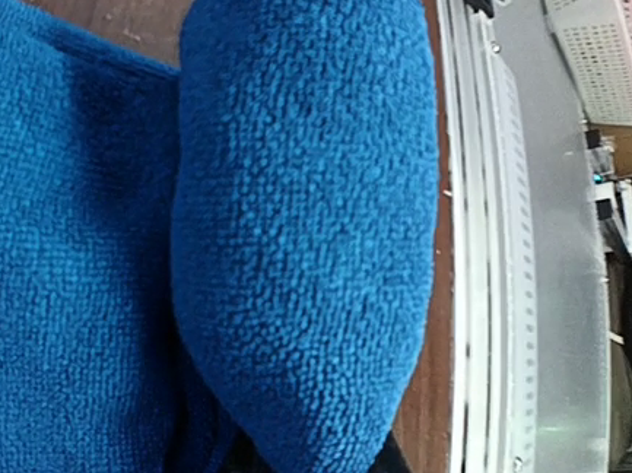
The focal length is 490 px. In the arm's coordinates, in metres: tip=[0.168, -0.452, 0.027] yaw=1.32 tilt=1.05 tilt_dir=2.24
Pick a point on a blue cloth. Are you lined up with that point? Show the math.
Blue cloth: at (110, 263)
Where the gripper would land if lowered straight down: (237, 412)
Offset right in the picture ≈ -0.044 m
Offset up in the picture ≈ 0.030 m
Picture right, in the arm's axes = (cos(yaw), sin(yaw)) = (cos(1.32), sin(1.32)) = (0.248, 0.969)
Picture up, in the arm's axes = (-sin(yaw), cos(yaw)) = (-0.969, 0.248)
Move = offset right × picture right + offset up × picture up = -0.044 × (0.248, 0.969) + 0.030 × (-0.969, 0.248) = (-0.040, -0.035) m
Goal = tip + move = (0.168, -0.452) + (-0.040, -0.035) = (0.128, -0.487) m
Distance to move = √((-0.040)² + (-0.035)²) = 0.053 m
Lined up (within 0.02 m)? 0.053 ≥ 0.02, so no
